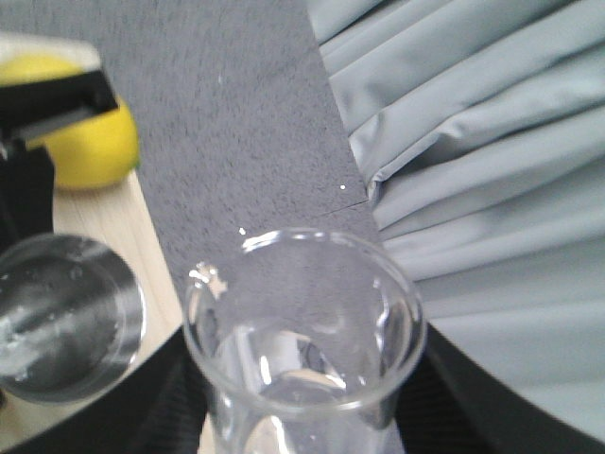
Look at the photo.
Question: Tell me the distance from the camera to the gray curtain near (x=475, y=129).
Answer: 480 mm.

